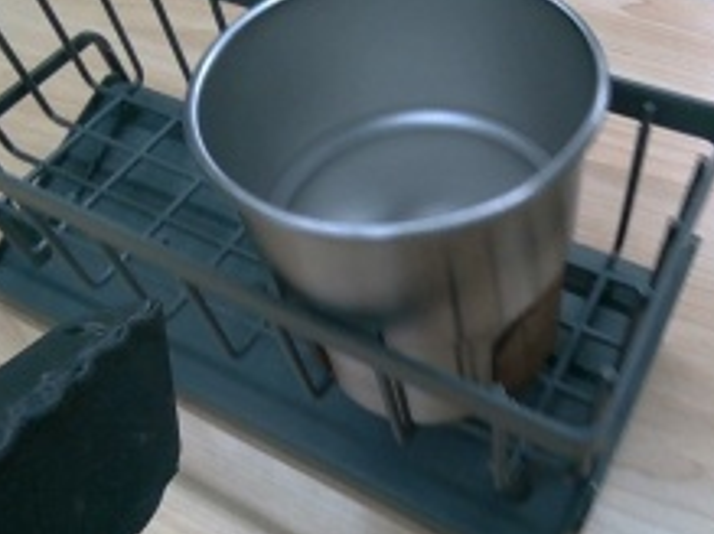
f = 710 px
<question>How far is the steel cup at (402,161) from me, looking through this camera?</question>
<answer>About 175 mm.</answer>
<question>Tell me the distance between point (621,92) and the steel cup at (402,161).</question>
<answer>roughly 55 mm</answer>
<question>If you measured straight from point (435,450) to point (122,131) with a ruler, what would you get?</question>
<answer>It's about 170 mm.</answer>
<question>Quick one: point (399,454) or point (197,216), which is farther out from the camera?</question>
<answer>The more distant is point (197,216).</answer>
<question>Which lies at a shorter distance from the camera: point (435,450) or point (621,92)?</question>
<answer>Closer: point (621,92)</answer>
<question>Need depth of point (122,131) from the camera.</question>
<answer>Close to 281 mm.</answer>
